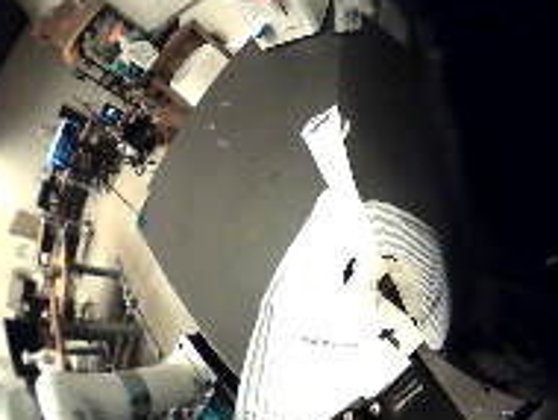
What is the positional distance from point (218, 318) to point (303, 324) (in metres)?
0.150

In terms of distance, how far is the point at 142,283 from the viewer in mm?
1909

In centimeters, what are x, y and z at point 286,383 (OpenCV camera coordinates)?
(0.3, 20.8, 22.4)

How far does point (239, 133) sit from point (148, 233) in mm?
329

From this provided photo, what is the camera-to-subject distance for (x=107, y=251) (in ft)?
8.784

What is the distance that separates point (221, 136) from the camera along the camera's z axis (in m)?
0.459

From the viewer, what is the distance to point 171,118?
1.304 m

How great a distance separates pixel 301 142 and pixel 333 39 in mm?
266

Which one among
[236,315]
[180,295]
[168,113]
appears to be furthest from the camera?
[168,113]

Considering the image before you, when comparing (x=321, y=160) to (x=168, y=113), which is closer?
(x=321, y=160)

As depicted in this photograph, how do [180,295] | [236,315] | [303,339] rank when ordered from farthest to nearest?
[180,295], [236,315], [303,339]

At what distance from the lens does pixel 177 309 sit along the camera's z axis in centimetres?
153.6

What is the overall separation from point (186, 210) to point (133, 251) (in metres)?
2.265

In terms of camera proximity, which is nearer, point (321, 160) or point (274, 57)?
point (321, 160)

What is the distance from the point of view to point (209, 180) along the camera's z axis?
433 millimetres

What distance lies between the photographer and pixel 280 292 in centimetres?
27.5

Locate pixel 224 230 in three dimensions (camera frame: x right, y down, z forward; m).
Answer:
(-0.091, 0.034, 0.369)

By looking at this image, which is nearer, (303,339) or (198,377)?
(303,339)

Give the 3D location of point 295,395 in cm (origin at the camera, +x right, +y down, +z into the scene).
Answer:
(1.2, 21.8, 21.3)

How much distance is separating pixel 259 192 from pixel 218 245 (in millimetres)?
112

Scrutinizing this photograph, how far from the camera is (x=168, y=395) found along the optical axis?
12.61 inches

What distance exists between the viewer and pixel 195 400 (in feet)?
1.186

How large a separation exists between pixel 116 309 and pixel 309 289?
2891 millimetres
